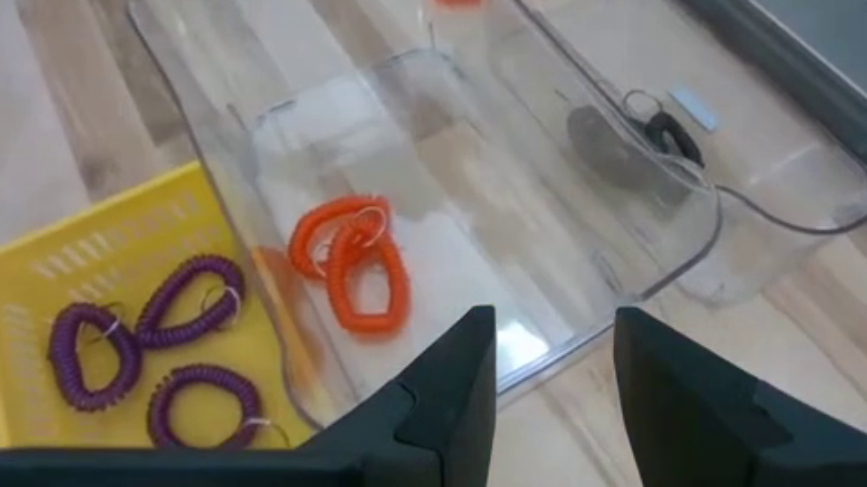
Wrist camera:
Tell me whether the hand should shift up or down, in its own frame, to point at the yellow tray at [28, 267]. down
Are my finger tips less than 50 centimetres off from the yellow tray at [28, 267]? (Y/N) Y
